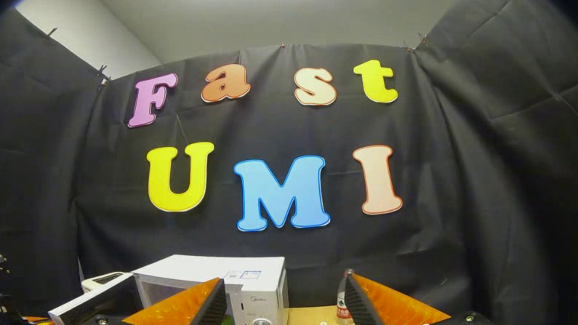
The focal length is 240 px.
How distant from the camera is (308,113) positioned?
966 mm

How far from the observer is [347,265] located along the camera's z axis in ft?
2.502

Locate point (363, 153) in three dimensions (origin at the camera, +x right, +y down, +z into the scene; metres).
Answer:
(0.296, -0.046, 0.901)

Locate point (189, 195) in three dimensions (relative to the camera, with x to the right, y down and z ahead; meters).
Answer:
(-0.402, 0.147, 0.873)

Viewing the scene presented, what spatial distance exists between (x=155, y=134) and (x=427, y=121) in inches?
48.57

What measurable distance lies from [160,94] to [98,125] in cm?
44.2

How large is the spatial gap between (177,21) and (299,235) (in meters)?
2.549

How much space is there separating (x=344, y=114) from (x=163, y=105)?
86.7 cm

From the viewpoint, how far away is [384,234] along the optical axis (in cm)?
79.0

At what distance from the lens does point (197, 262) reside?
0.649m

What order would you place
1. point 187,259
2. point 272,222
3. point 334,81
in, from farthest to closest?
point 334,81, point 272,222, point 187,259

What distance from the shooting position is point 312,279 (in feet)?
2.469

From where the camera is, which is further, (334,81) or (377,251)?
(334,81)

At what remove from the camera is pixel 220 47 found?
2354 mm

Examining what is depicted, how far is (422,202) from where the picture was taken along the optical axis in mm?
809

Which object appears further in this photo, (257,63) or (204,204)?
(257,63)

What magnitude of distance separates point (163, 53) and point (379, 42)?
7.915ft

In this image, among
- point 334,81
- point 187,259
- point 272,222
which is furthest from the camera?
point 334,81

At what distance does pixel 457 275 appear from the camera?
649 millimetres

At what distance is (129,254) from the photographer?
2.584 ft

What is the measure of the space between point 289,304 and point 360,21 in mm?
2664

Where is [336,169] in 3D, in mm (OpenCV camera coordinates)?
(185, 30, 887)
